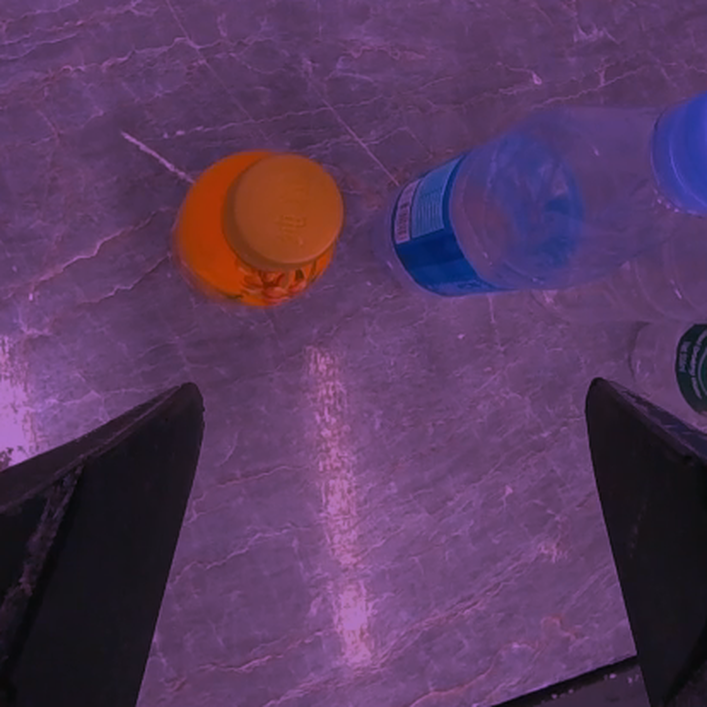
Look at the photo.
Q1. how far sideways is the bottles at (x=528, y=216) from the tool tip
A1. 4.5 cm right

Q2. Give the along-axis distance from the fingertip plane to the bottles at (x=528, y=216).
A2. 8.8 cm

